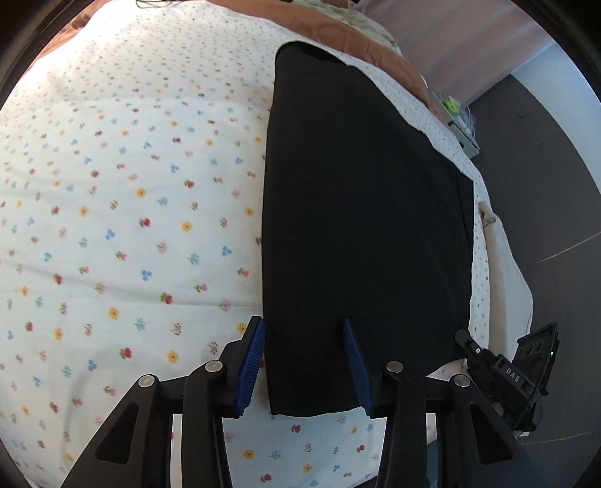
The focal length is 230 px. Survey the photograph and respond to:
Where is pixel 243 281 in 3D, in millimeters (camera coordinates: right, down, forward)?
(-37, 24, 145)

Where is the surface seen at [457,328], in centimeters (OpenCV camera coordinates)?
(17.5, 9.1, 20.2)

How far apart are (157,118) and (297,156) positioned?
0.141 meters

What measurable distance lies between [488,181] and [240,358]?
1.682m

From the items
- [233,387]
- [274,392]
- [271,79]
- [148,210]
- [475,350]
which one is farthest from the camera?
[271,79]

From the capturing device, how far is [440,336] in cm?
18.1

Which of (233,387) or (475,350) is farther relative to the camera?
(475,350)

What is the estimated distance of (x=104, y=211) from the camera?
11.8 centimetres

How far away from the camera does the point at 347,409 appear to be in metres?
0.119

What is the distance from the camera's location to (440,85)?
107.4 centimetres

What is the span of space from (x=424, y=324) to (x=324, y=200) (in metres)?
0.133

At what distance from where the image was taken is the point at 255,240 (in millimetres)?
160

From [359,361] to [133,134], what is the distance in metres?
0.229

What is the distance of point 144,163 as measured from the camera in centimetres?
14.2

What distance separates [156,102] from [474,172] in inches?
31.71

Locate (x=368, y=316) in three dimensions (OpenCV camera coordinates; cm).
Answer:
(4.5, 4.7, 14.2)

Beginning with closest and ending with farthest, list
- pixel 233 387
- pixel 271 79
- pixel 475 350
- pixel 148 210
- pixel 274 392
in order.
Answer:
1. pixel 233 387
2. pixel 274 392
3. pixel 148 210
4. pixel 475 350
5. pixel 271 79

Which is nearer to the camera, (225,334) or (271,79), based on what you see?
(225,334)

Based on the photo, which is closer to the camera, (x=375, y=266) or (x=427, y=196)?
(x=375, y=266)

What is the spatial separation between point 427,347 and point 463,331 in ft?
0.247

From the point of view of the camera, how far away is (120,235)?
11.9 centimetres

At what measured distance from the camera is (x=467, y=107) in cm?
116.3

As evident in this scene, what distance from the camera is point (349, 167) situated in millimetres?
172
